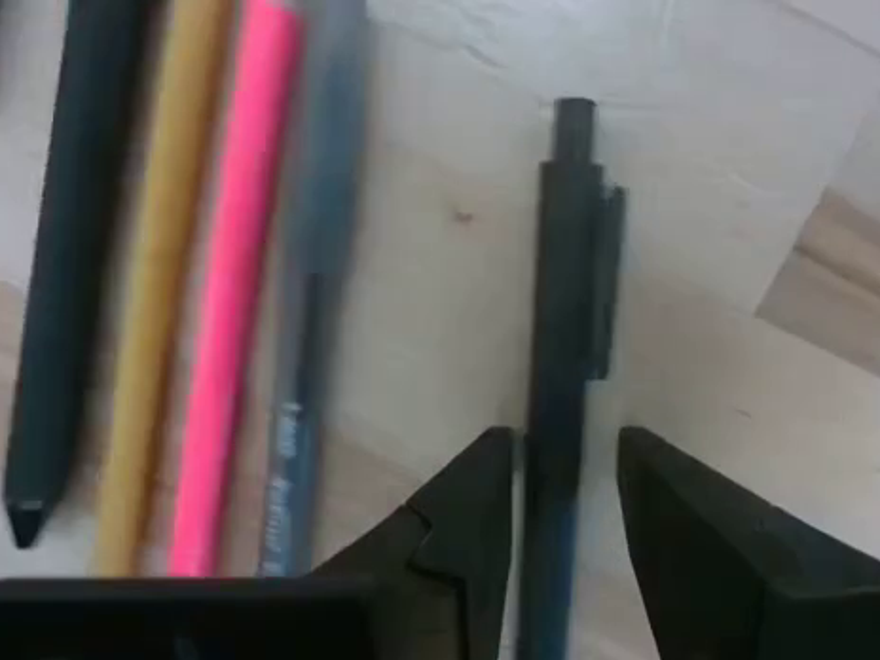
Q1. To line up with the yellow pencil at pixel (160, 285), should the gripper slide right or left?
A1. left

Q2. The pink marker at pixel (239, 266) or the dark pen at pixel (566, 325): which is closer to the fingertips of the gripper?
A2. dark pen

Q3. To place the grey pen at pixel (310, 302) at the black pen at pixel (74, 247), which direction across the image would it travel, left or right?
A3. left

